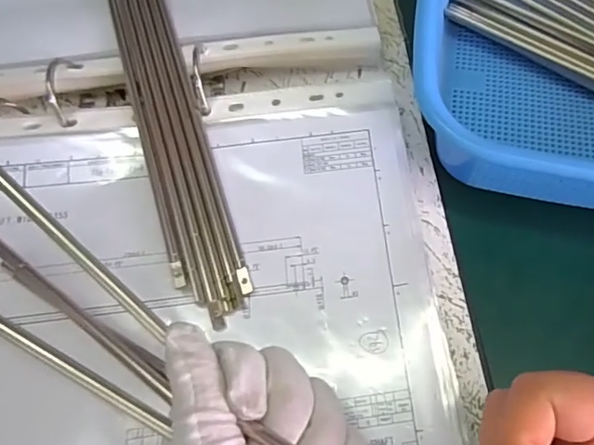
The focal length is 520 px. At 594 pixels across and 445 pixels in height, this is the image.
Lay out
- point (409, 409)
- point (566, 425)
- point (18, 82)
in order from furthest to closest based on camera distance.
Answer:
1. point (18, 82)
2. point (409, 409)
3. point (566, 425)

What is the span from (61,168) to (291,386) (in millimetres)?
190

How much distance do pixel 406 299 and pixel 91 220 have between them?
0.176 m

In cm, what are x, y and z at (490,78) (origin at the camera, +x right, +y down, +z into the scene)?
(13.4, -9.9, 33.6)

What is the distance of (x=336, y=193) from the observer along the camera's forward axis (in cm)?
29.4

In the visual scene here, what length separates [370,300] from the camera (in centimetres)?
26.8

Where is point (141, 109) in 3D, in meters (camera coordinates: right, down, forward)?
(-0.089, -0.068, 0.317)

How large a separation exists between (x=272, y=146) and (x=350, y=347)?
123mm

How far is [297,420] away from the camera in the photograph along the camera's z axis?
0.203 meters

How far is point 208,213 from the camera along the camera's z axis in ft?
0.958

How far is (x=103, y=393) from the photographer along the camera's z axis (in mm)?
211

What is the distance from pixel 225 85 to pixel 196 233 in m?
0.119

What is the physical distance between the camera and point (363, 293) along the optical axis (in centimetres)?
27.0

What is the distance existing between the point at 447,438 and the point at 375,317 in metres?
0.064

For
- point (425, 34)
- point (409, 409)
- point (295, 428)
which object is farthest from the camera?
point (425, 34)

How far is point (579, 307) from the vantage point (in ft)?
0.917

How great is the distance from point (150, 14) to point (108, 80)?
0.051 m

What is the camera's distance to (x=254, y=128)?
311 millimetres

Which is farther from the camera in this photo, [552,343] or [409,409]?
[552,343]

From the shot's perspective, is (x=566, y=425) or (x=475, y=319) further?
(x=475, y=319)

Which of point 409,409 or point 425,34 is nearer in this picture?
point 409,409

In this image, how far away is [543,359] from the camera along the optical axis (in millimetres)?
270

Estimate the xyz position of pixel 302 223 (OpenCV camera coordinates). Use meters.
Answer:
(0.005, 0.000, 0.289)
